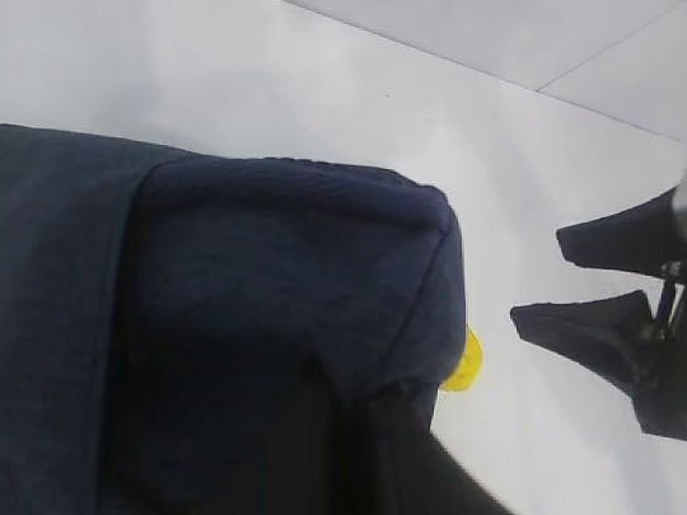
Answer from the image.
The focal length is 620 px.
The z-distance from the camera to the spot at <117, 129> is 32.9 cm.
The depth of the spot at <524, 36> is 48.3 cm.
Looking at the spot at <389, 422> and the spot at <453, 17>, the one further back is the spot at <453, 17>.
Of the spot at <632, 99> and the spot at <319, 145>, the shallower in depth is the spot at <319, 145>.
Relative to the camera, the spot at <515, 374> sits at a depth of 44.5 cm.
